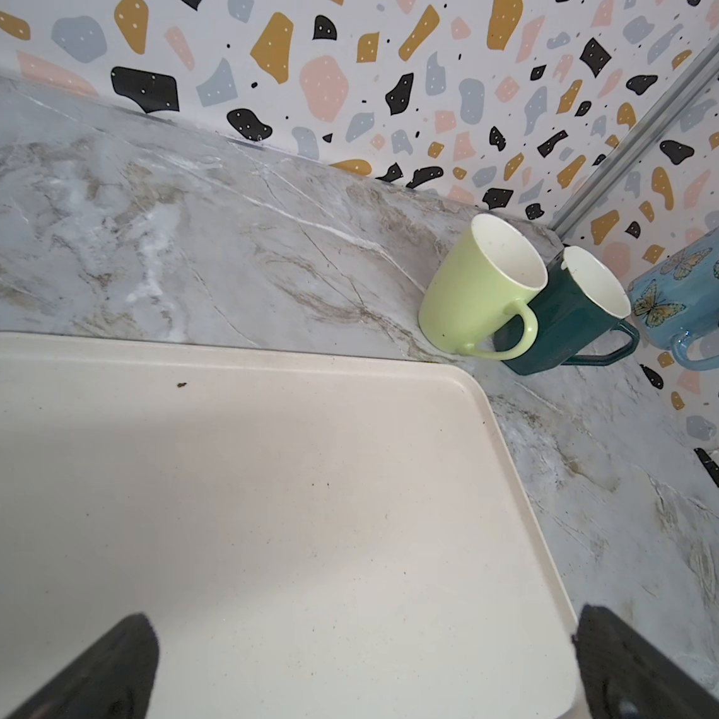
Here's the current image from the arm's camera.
- the beige tray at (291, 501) distance along gripper axis: 149 millimeters
- end effector centering move for the mug at (484, 286): right 94 millimeters, then up 3 millimeters
- the beige tray lateral position vs fingertips: left 50 millimeters
- forward distance from the fingertips along the gripper's axis to the mug at (484, 286): 286 millimeters
